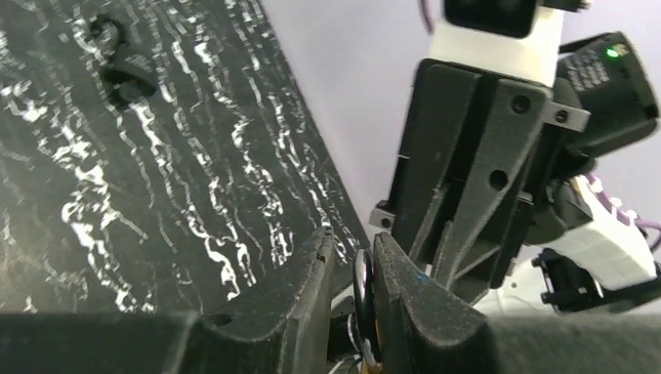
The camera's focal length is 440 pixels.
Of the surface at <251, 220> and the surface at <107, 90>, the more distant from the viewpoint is the surface at <251, 220>.
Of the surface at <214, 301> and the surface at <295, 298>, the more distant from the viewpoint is the surface at <214, 301>.
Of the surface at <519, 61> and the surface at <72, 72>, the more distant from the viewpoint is the surface at <72, 72>.
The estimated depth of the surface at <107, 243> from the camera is 0.479 metres.
